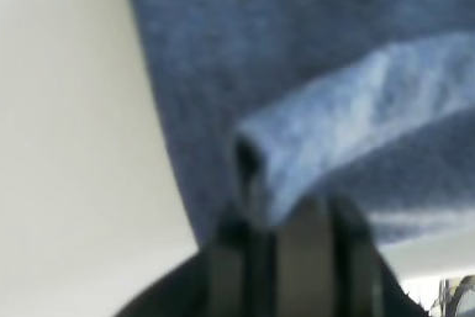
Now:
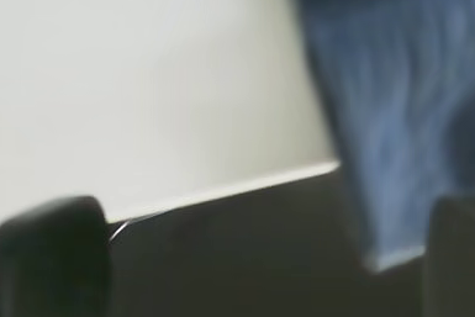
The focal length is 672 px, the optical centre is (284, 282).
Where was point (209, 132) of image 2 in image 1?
[95, 283]
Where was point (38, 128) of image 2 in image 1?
out of view
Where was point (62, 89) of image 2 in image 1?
out of view
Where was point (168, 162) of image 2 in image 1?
[57, 304]
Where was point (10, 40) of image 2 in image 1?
out of view
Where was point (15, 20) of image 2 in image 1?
out of view
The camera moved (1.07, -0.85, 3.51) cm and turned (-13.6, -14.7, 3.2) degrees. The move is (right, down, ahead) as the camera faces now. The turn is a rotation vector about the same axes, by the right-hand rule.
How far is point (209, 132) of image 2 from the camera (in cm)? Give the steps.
Match in image 1: (95, 283)
Lens distortion: small
With the camera's turn undone = (95, 283) rotated by (13.6, 14.7, -3.2) degrees = (266, 129)
Shift in x = 266 - 209 = 57 px
Pixels from centre = 266 - 284 = -18 px
Depth = (focal length * move right - pixels from centre * move ahead) / shift = (672 * 1.07 - (-18) * 3.51) / 57 = (719.04 - (-63.18)) / 57 = 782.22 / 57 = 13.7 cm
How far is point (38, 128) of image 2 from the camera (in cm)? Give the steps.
Match in image 1: out of view, so can't triangulate
Depth: about 13.8 cm
